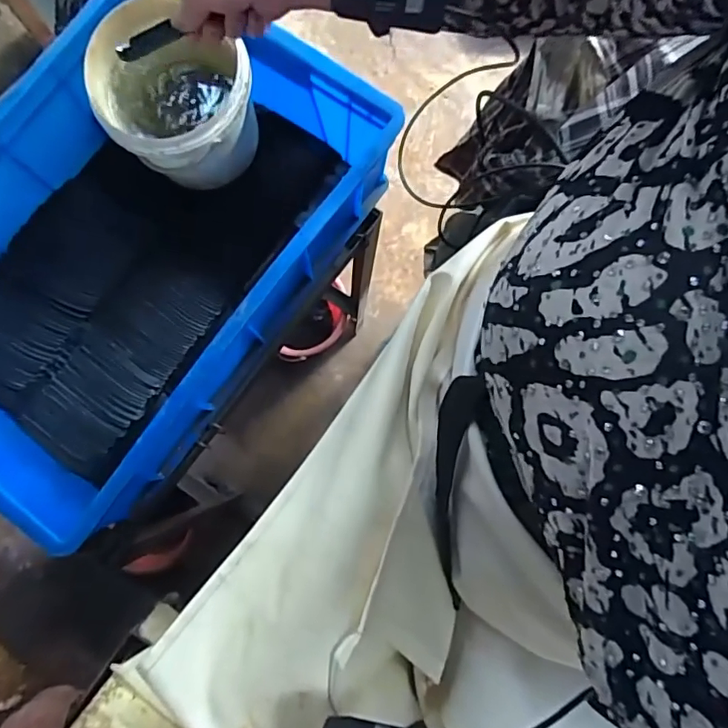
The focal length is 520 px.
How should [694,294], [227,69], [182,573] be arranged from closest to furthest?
[694,294] → [227,69] → [182,573]

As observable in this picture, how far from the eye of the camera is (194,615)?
382 millimetres

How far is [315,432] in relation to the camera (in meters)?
1.259

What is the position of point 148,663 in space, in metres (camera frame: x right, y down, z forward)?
(-0.154, 0.210, 0.365)

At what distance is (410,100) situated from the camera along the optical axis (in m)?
1.316

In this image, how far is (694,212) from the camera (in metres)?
0.166

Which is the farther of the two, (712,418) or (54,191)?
(54,191)

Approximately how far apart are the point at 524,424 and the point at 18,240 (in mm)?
657

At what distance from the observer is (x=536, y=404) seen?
0.643 feet

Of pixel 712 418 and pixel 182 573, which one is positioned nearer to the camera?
pixel 712 418

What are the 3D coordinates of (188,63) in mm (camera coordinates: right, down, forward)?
(-192, -329, 529)

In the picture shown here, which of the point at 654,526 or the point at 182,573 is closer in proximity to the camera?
the point at 654,526

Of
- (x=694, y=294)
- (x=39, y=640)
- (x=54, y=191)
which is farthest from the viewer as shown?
(x=39, y=640)

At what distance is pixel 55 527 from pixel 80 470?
0.400ft

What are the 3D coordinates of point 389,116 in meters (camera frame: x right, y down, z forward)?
(0.024, -0.245, 0.497)

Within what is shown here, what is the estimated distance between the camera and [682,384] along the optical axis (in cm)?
17.0

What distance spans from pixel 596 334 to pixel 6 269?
2.210ft

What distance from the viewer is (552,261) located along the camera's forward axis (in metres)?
0.194

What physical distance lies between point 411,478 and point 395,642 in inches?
4.96

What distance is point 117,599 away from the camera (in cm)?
91.5

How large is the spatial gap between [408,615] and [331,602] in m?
0.079

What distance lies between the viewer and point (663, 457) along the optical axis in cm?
17.6

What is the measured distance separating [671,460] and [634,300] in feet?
0.171
